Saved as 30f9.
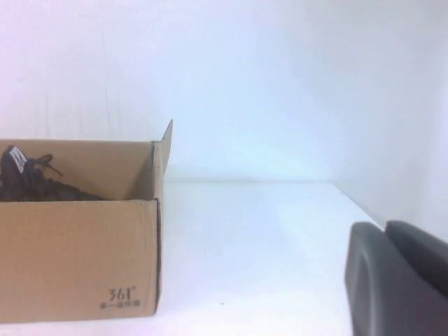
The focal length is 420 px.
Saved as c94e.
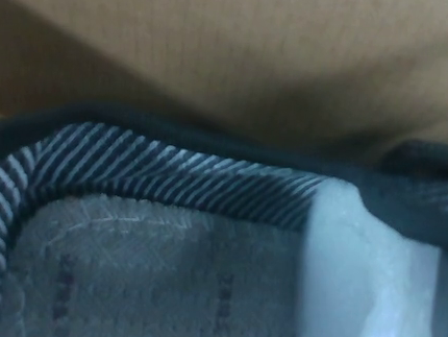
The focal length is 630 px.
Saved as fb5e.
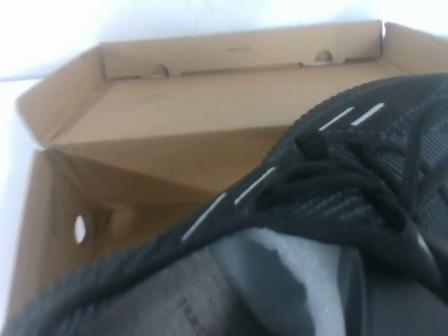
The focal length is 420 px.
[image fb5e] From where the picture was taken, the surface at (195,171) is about 37 centimetres away.
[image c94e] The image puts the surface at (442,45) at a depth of 15 centimetres.
